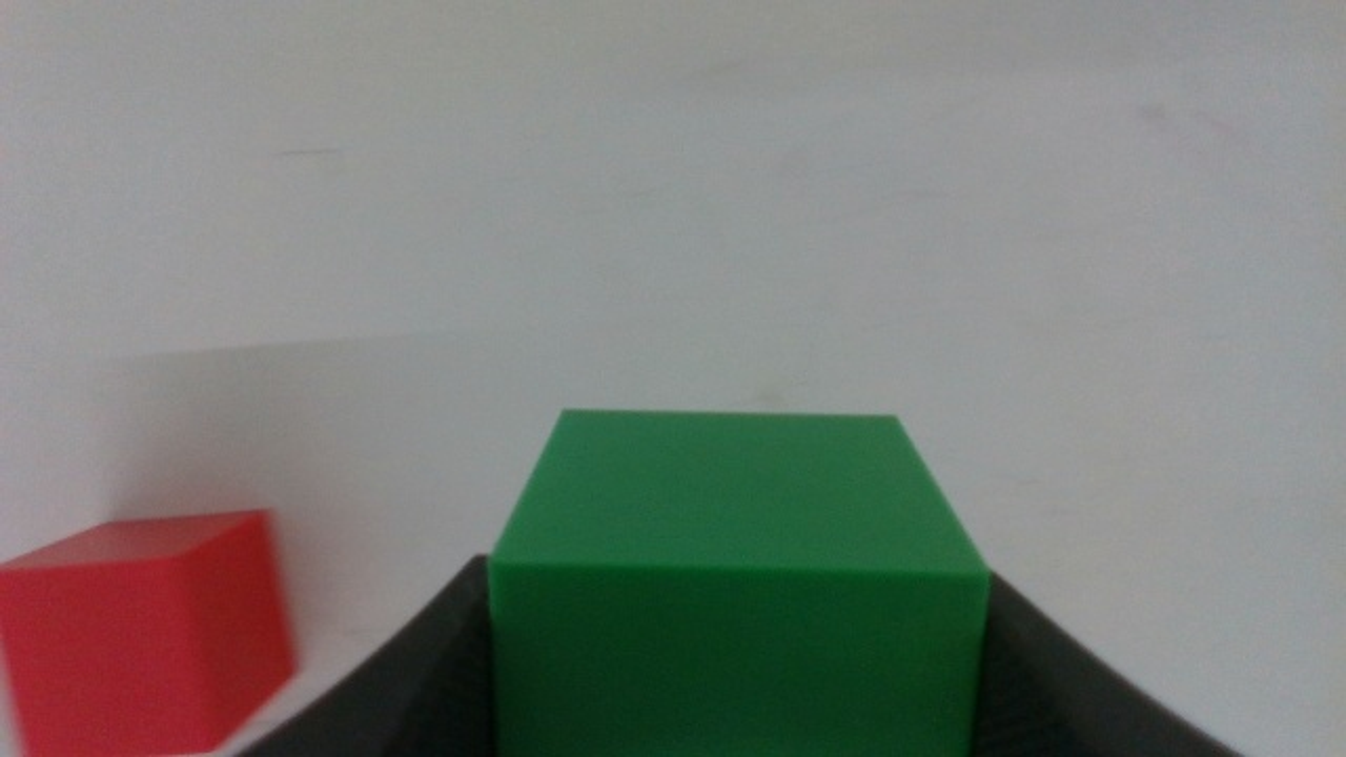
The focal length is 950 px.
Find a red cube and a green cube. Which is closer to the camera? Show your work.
Red cube: pixel (141, 606), depth: about 20.8 cm
Green cube: pixel (741, 577), depth: about 10.5 cm
Depths: 10.5 < 20.8
Answer: green cube
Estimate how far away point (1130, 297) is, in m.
0.26
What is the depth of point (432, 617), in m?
0.10
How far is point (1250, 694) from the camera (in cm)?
27.4
